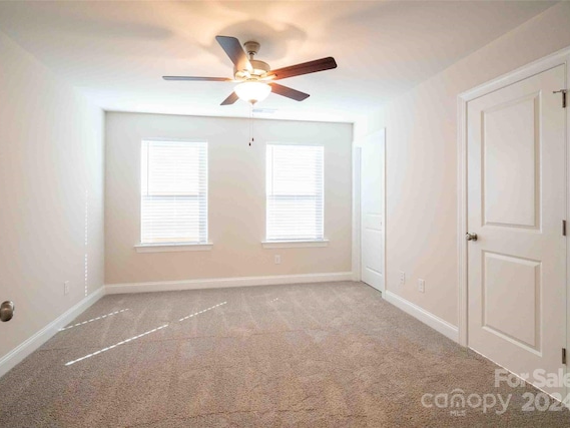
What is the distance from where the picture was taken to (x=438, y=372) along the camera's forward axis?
224 cm

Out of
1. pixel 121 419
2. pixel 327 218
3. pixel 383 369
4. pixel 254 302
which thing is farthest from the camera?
pixel 327 218

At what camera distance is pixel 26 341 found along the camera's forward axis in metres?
2.41

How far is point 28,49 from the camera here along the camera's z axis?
94.4 inches

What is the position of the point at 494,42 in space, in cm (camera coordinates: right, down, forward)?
(160, -131, 237)

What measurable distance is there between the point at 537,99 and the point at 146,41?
2818 mm

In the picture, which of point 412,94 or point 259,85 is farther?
point 412,94

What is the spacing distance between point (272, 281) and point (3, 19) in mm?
3875

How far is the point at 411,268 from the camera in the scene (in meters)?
3.43

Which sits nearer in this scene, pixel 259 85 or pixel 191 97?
pixel 259 85

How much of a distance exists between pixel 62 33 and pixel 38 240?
1685 millimetres

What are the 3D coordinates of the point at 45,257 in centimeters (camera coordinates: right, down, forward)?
(-218, 39, 271)

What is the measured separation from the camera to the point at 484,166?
2478 millimetres

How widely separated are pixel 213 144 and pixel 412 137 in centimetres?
264

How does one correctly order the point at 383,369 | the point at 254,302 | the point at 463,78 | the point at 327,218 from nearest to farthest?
the point at 383,369
the point at 463,78
the point at 254,302
the point at 327,218

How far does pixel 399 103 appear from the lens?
11.8ft

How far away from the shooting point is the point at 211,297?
3980 mm

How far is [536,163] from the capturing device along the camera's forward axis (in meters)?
2.08

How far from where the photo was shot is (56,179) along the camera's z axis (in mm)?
2877

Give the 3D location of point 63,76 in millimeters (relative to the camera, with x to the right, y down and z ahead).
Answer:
(-2158, -1336, 2904)

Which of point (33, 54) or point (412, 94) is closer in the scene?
point (33, 54)

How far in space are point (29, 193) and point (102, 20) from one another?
1507 millimetres

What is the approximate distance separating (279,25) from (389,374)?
8.53ft
